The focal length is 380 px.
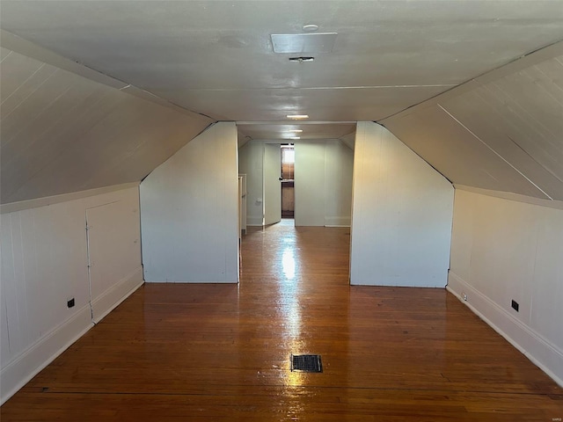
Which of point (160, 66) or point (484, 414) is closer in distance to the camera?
point (160, 66)

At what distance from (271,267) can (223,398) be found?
307 cm

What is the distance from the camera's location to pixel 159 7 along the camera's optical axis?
123cm

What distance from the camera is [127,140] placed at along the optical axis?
3.16 metres

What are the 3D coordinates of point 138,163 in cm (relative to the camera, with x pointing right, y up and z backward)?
(-152, 50, -398)

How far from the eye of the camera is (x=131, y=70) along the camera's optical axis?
2.00 metres

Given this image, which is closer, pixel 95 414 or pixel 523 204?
pixel 95 414

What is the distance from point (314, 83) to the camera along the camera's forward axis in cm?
242

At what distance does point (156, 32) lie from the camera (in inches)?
57.9

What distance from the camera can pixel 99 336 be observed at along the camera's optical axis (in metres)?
3.31

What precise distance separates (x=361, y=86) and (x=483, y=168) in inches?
61.2

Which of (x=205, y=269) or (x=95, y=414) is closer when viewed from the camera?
(x=95, y=414)

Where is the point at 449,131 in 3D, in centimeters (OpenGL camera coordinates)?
(142, 67, -317)

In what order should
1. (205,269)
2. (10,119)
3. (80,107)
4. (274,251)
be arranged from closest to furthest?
(10,119) < (80,107) < (205,269) < (274,251)

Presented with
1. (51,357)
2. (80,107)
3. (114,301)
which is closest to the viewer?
(80,107)

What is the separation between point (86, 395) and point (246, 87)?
91.5 inches

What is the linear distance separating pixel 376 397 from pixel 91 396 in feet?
6.18

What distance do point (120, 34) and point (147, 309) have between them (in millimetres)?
3096

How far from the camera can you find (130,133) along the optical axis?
3.08m

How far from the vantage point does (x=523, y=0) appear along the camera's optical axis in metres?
1.18

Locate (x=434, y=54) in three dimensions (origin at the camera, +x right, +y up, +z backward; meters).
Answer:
(0.72, 0.74, -1.77)

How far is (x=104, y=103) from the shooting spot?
2357 millimetres

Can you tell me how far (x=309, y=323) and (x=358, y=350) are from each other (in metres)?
0.62
